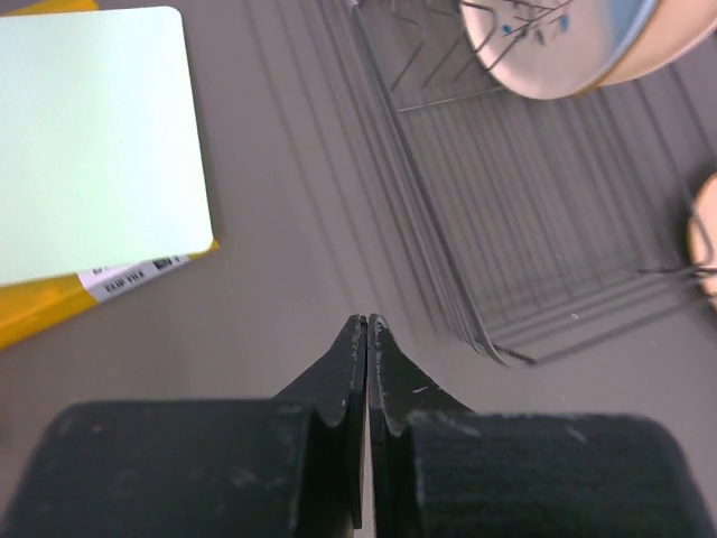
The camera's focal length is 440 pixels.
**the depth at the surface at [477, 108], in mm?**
391 mm.

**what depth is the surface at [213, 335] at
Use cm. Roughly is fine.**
33 cm.

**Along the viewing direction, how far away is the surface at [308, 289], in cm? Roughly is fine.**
34 cm.

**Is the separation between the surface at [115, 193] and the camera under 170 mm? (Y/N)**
N.

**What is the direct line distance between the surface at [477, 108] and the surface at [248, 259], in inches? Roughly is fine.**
10 in.

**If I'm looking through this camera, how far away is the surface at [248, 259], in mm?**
341 mm.

